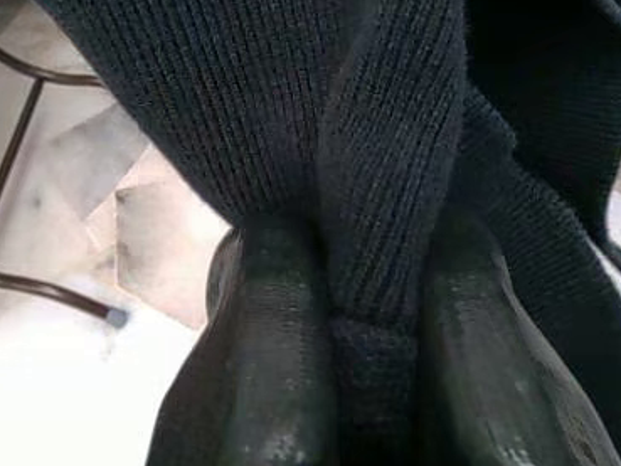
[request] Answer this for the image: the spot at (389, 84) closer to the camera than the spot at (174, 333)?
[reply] yep
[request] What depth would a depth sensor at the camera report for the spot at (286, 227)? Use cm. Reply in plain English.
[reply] Along the camera's viewing axis, the spot at (286, 227) is 8.6 cm out.
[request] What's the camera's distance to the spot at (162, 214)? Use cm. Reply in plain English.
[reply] Along the camera's viewing axis, the spot at (162, 214) is 109.0 cm out.
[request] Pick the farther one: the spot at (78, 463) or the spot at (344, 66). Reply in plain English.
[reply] Depth comparison of the spot at (78, 463) and the spot at (344, 66): the farther is the spot at (78, 463).
